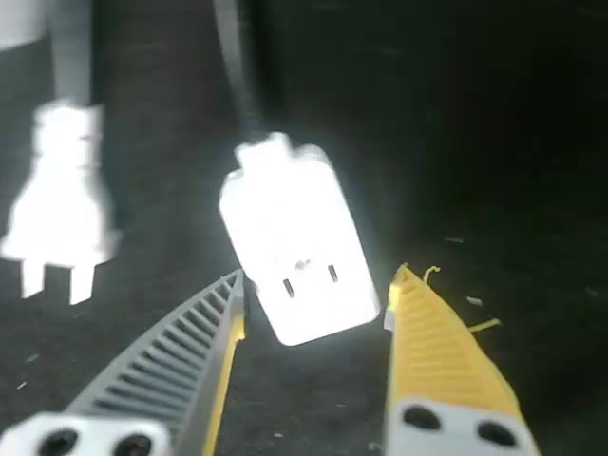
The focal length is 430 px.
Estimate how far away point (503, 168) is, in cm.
12.4
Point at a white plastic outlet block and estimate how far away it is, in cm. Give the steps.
Position in the image: (295, 252)
Edges: (259, 142), (330, 334)
Apparent span = √((330 − 259)² + (334 − 142)²) = 205 px
Physical span ≈ 5.8 cm
Distance = focal length × physical span / apparent span = 430 × 5.8 / 205 = 12.2 cm
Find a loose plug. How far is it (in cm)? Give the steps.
Position in the image: (59, 214)
Edges: (53, 265), (96, 106)
Apparent span = √((96 − 53)² + (265 − 106)²) = 165 px
Physical span ≈ 4.7 cm
Distance = focal length × physical span / apparent span = 430 × 4.7 / 165 = 12.2 cm
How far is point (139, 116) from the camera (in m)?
0.114
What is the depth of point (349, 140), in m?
0.119
